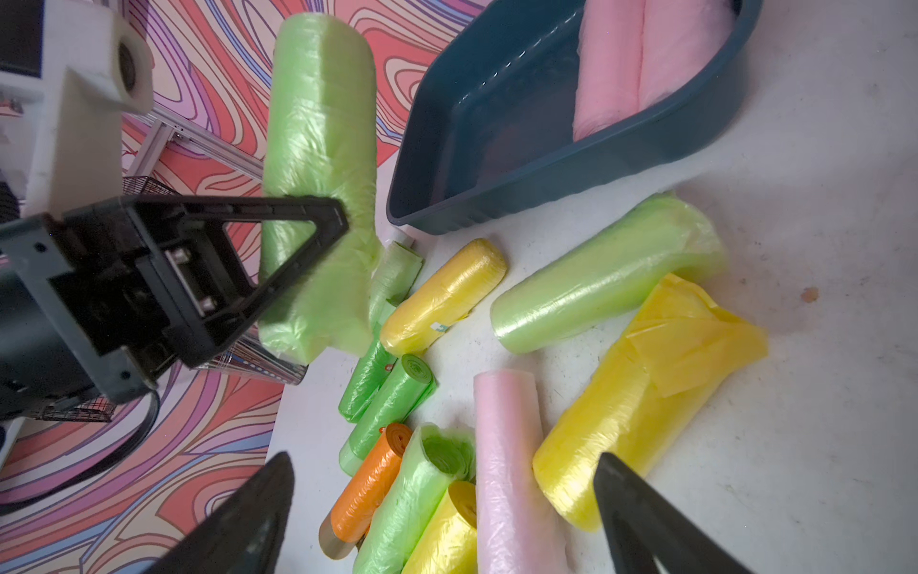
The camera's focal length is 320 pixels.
<question>With respect to the light green roll at (x=320, y=158), what is the relative position of the yellow roll at (x=683, y=343) along the camera's left/right, up/down and forward/back axes? Use cm.</question>
<answer>Right 18.2 centimetres, down 8.5 centimetres and forward 0.7 centimetres.</answer>
<question>Would you say the pink roll at (x=521, y=543) is to the right of my fingertips? Yes or no?</question>
<answer>Yes.</answer>
<question>To place the light green roll at (x=320, y=158) at the pink roll at (x=521, y=543), would a person move it down or up in the picture?</question>
<answer>Down.</answer>
